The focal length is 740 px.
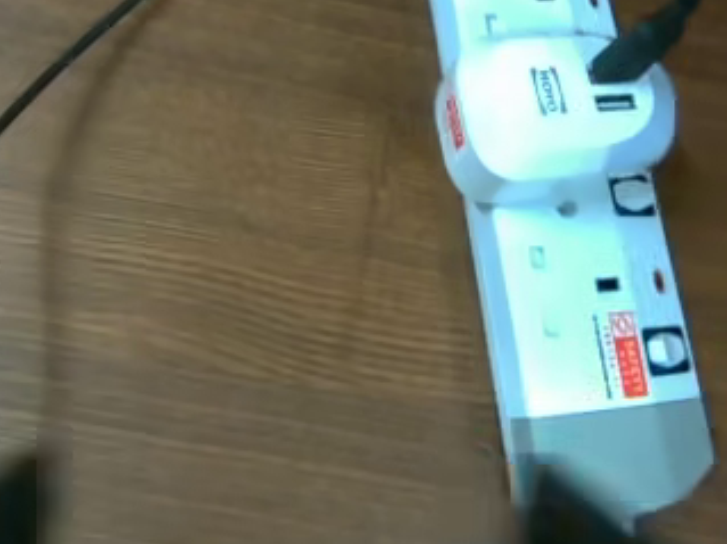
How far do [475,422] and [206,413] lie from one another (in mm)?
91

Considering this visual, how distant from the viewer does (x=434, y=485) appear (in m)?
0.25

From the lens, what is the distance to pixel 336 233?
26.3cm

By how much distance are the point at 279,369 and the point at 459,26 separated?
0.446ft

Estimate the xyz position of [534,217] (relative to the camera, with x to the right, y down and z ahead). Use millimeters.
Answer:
(56, -19, 252)

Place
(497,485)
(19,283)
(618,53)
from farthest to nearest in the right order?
(497,485)
(19,283)
(618,53)

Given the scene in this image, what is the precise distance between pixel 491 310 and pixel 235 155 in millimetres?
104

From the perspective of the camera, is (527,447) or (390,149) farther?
(390,149)

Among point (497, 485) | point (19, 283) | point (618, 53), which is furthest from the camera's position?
point (497, 485)

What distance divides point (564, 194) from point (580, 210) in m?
0.01

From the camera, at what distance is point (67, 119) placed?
0.825 feet

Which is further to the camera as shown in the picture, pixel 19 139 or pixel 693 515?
pixel 693 515

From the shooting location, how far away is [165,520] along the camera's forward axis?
0.23 meters

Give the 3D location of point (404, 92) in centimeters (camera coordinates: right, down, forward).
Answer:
(1.5, -6.8, 27.9)

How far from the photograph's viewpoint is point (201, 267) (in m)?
0.25

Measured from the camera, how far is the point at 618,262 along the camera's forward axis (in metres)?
0.26

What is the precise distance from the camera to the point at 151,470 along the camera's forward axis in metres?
0.24

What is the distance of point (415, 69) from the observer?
11.09 inches

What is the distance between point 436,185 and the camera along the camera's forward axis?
274 mm

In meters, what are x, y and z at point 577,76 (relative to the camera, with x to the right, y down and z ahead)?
(0.064, -0.060, 0.228)

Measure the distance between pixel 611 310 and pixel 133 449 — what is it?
0.16 meters

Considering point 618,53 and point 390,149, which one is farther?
point 390,149

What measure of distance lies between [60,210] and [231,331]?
0.238ft
